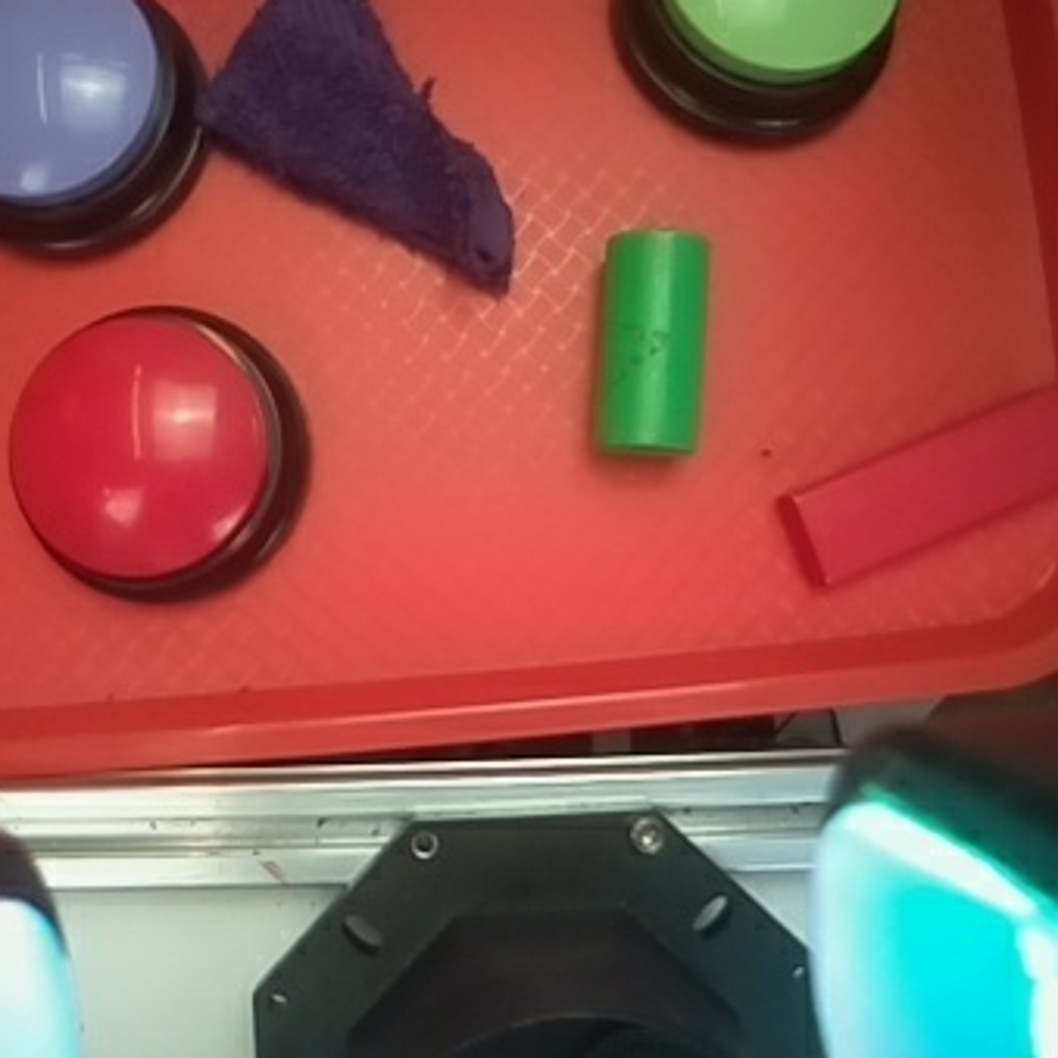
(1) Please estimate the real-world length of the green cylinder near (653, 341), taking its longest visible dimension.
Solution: 6.2 cm.
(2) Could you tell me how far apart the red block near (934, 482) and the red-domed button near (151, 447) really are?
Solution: 22.4 cm.
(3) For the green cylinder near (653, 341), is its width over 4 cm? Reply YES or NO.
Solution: NO.
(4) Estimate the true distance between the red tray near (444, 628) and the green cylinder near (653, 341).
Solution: 10.2 cm.
